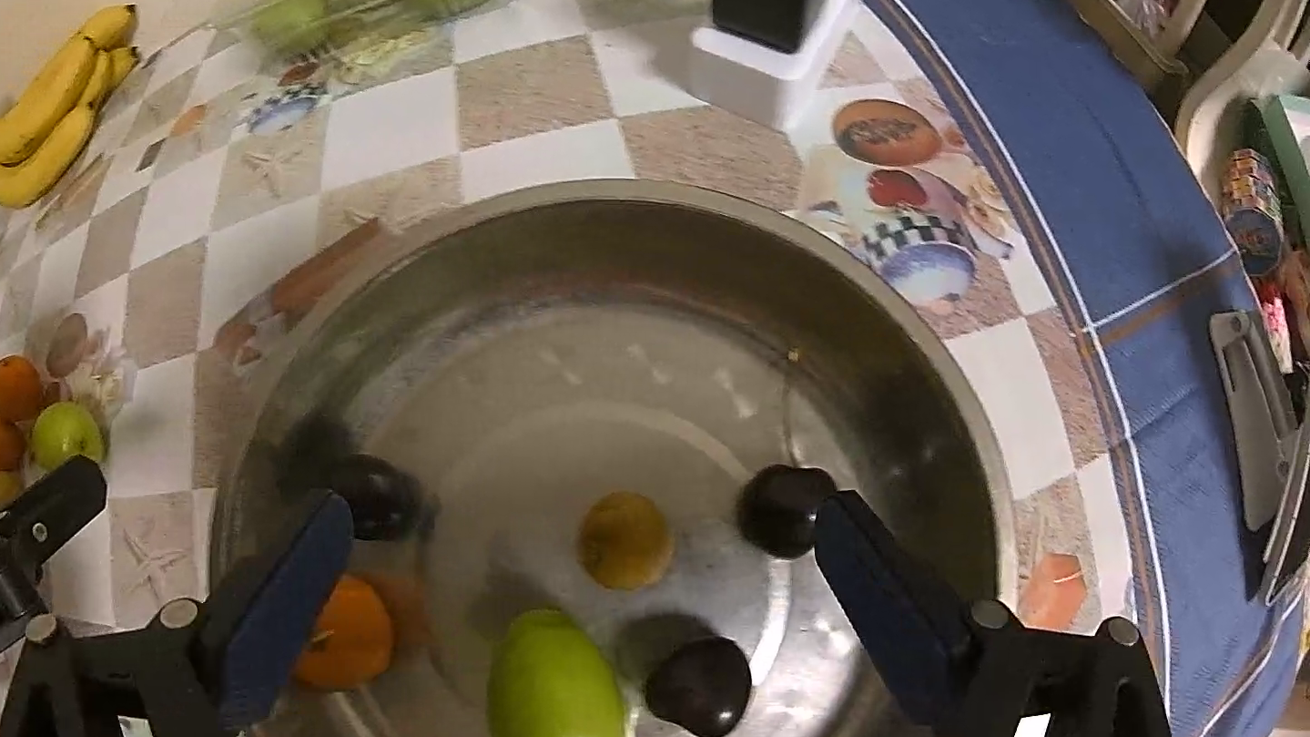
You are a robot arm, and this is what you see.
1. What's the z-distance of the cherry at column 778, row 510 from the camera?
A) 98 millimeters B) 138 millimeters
B
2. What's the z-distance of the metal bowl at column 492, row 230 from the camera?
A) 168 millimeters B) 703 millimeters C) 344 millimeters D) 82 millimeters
A
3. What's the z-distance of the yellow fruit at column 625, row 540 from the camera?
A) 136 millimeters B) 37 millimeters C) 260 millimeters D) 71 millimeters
A
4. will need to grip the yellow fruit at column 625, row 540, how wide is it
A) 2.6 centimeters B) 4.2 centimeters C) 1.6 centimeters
A
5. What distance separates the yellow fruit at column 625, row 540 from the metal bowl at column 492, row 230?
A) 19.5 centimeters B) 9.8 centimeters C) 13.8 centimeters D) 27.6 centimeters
B
